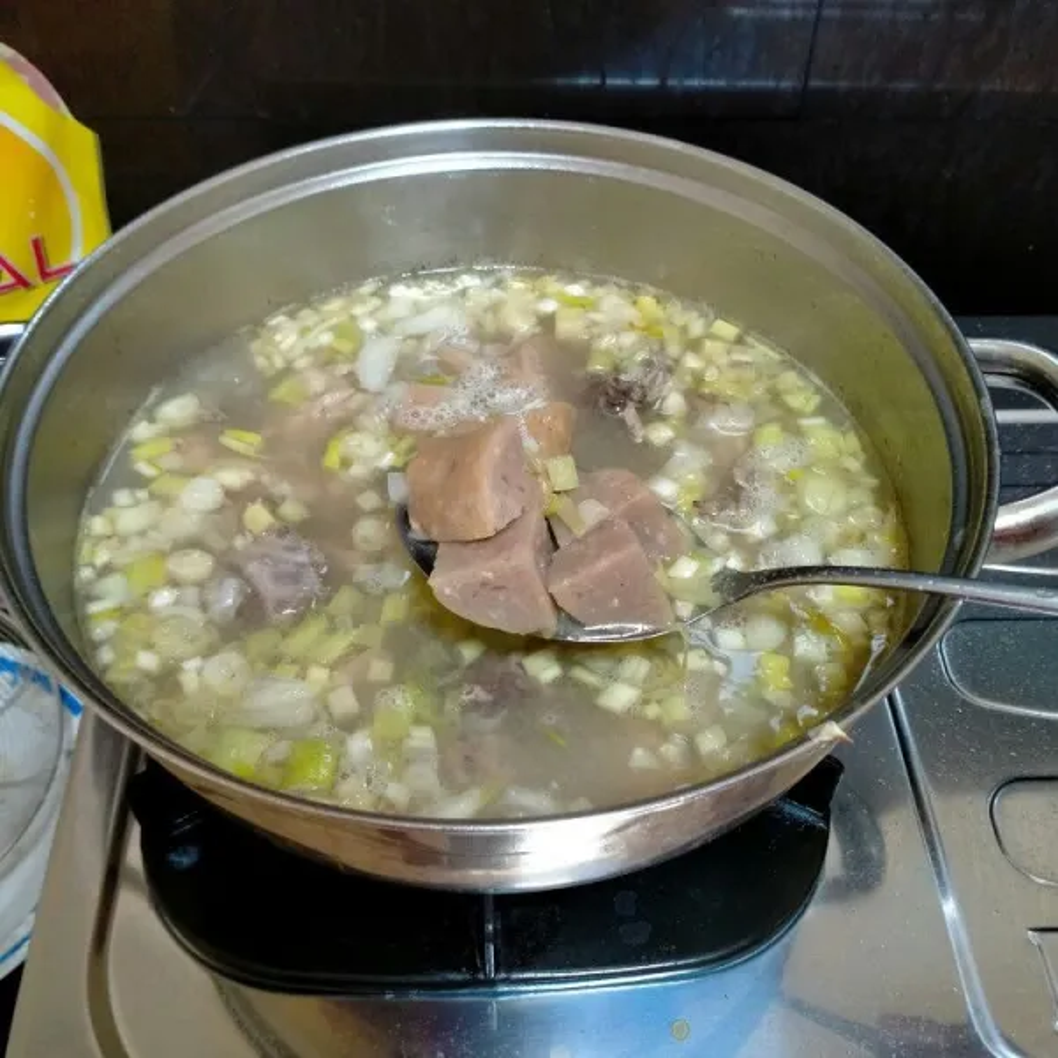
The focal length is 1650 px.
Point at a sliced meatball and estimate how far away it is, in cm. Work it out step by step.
Pixel: (632, 512)
Endpoints: (581, 480), (686, 547)
Span in pixels = √((686 − 581)² + (547 − 480)²) = 125 px
Physical span ≈ 3.5 cm
Depth = focal length × physical span ÷ span in pixels = 1650 × 3.5 ÷ 125 = 46.2 cm
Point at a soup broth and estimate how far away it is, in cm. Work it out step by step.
Pixel: (358, 630)
Endpoints: (76, 573), (901, 531)
Span in pixels = √((901 − 76)² + (573 − 531)²) = 826 px
Physical span ≈ 23.9 cm
Depth = focal length × physical span ÷ span in pixels = 1650 × 23.9 ÷ 826 = 47.7 cm
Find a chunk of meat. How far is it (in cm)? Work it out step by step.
Pixel: (499, 579)
Endpoints: (431, 584), (545, 573)
Span in pixels = √((545 − 431)² + (584 − 573)²) = 115 px
Physical span ≈ 3.0 cm
Depth = focal length × physical span ÷ span in pixels = 1650 × 3.0 ÷ 115 = 43.0 cm
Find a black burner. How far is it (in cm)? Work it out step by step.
Pixel: (469, 933)
Endpoints: (157, 907), (813, 891)
Span in pixels = √((813 − 157)² + (907 − 891)²) = 656 px
Physical span ≈ 16.4 cm
Depth = focal length × physical span ÷ span in pixels = 1650 × 16.4 ÷ 656 = 41.2 cm
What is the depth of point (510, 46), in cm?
55.2
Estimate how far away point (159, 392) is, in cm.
52.1
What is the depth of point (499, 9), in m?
0.541
